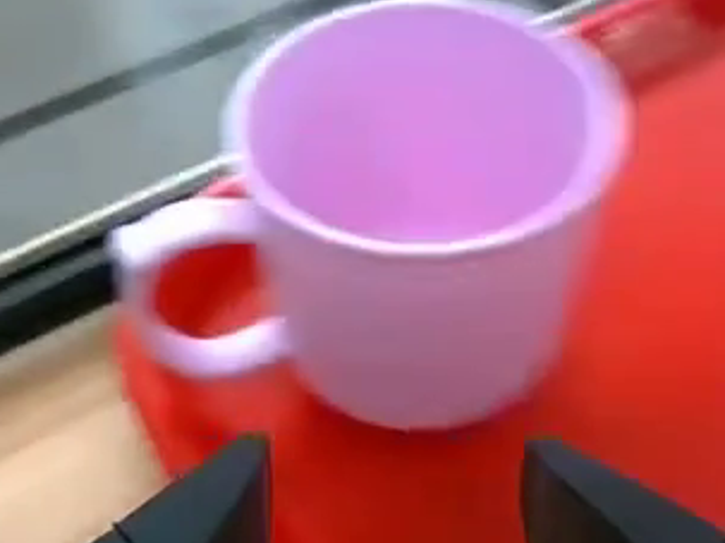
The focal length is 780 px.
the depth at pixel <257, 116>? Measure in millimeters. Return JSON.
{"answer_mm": 194}
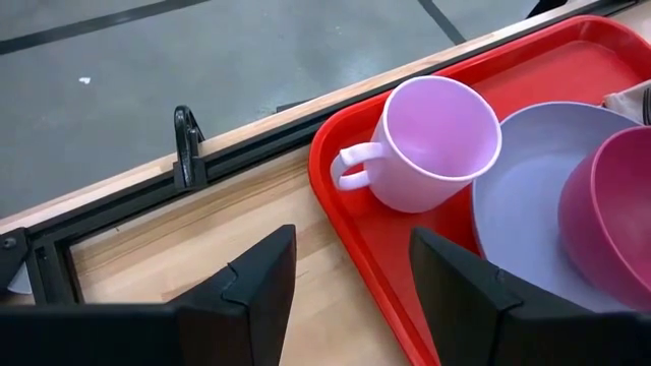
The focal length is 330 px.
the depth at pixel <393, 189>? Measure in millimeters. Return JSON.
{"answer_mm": 262}
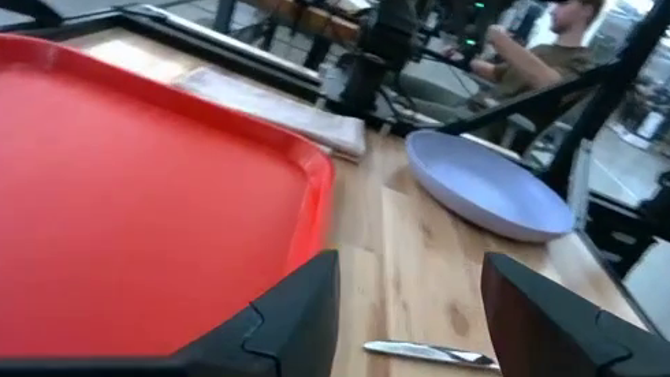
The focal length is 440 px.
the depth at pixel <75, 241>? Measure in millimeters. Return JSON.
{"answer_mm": 295}
